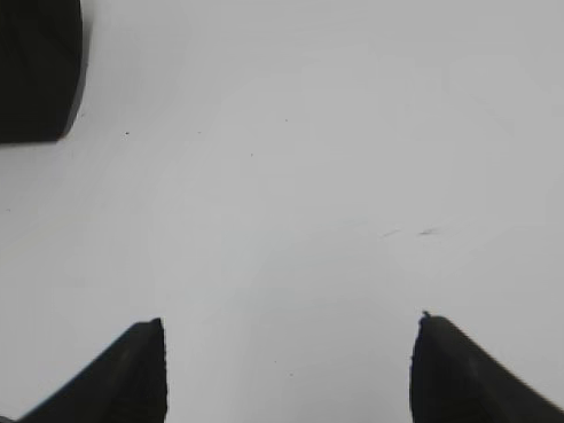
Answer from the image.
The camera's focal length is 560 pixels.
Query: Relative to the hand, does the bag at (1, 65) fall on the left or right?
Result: left
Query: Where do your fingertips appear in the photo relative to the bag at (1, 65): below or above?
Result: below
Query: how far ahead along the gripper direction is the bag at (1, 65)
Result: 31.2 centimetres
